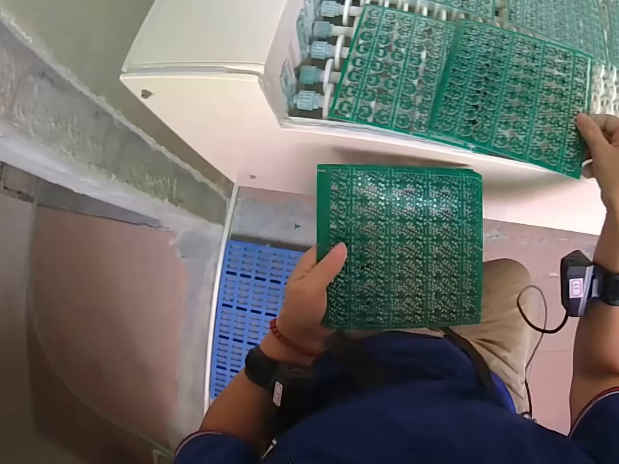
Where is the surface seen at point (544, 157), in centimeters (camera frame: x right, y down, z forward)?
(23.1, -7.4, 29.1)

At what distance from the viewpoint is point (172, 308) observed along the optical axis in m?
1.264

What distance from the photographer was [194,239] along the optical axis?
129.9 cm

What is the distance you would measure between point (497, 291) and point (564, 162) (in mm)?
396

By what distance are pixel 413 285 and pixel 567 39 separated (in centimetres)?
39.0

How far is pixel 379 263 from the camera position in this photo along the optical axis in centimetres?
34.6

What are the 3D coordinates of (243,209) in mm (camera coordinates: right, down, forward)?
(-247, -83, 1307)

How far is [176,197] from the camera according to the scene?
2.937ft

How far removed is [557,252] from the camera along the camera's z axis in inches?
44.09

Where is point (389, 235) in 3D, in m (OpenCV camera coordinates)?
(0.078, 0.004, 0.344)

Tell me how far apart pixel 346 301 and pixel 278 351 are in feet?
0.299

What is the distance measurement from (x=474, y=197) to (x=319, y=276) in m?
0.181

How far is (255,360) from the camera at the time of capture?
0.367 m

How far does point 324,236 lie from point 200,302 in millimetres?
1065

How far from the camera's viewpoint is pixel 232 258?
1271 mm

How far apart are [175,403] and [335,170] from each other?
1275 mm

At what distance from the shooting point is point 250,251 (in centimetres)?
126.6

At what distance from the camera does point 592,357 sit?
0.277 metres
